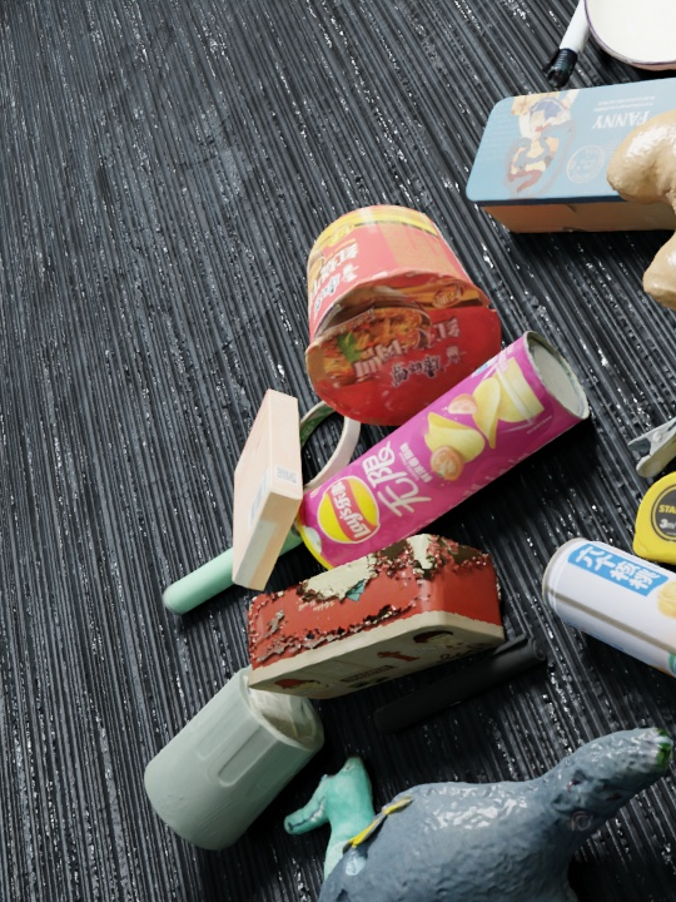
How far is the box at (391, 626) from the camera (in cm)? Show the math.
Edge pixels: (249, 657), (497, 577)
Actual size: about 17.4 cm
Size in pixels = sqrt((497 - 249)^2 + (657 - 577)^2) = 261 px
Focal length: about 1150 px
Depth = focal length * actual size / size in pixels = 1150 * 17.4 / 261 = 76.7 cm
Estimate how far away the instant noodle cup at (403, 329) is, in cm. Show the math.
Edge pixels: (396, 205), (396, 427)
Actual size: about 16.0 cm
Size in pixels = 427 - 205 = 222 px
Depth = focal length * actual size / size in pixels = 1150 * 16.0 / 222 = 82.9 cm
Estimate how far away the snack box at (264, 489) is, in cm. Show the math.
Edge pixels: (269, 389), (262, 589)
Actual size: about 15.1 cm
Size in pixels = sqrt((269 - 262)^2 + (589 - 389)^2) = 200 px
Depth = focal length * actual size / size in pixels = 1150 * 15.1 / 200 = 86.8 cm
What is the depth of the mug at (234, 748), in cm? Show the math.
Edge pixels: (303, 697), (172, 831)
Actual size: about 13.5 cm
Size in pixels = sqrt((303 - 172)^2 + (831 - 697)^2) = 187 px
Depth = focal length * actual size / size in pixels = 1150 * 13.5 / 187 = 83.0 cm
